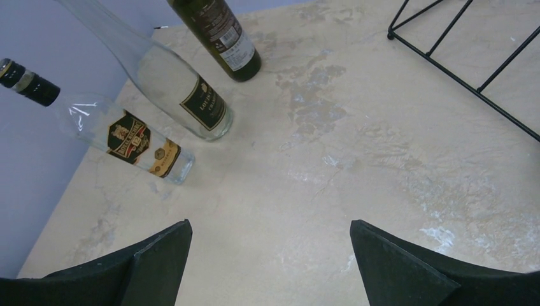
1. What is the projected distance from the fingertips to the wine bottle @ (207, 15) along the approach direction?
367 millimetres.
2. State the lateral offset of the wine bottle @ (207, 15) with respect to the gripper tips.
Left: 95 millimetres.
